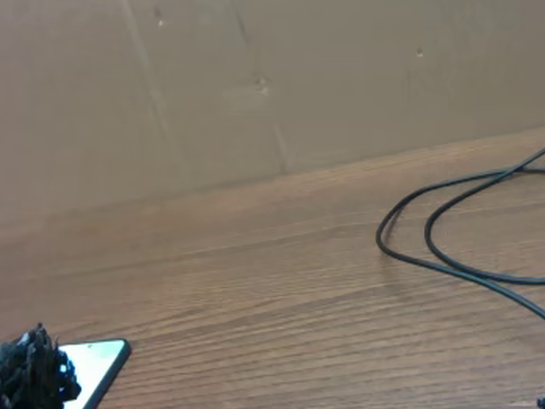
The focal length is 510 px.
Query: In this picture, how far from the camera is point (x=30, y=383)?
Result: 9cm.
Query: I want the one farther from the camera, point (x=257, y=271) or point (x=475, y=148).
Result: Point (x=475, y=148).
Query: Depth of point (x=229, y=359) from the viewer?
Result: 39cm.
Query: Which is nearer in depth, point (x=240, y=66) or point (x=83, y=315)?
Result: Point (x=83, y=315).
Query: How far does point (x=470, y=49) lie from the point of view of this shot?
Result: 54cm.
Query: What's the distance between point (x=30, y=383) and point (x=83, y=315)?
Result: 45cm.
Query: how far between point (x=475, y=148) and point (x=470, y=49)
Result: 11cm.
